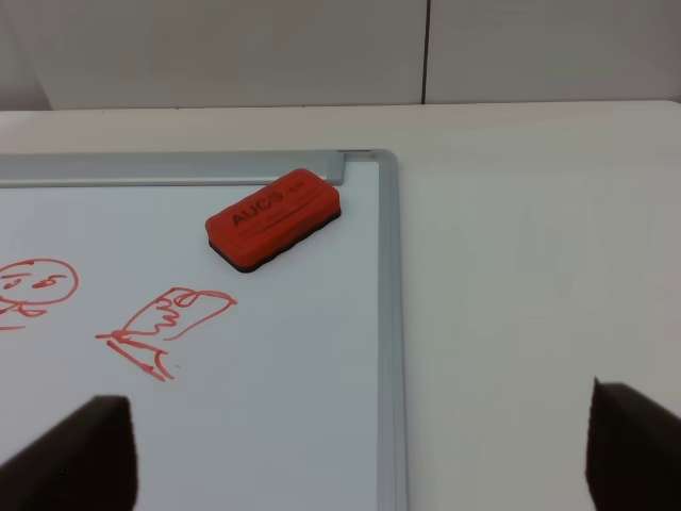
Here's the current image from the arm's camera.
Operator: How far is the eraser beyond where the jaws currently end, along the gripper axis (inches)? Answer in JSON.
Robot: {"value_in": 15.5}
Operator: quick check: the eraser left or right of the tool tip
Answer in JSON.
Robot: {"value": "left"}
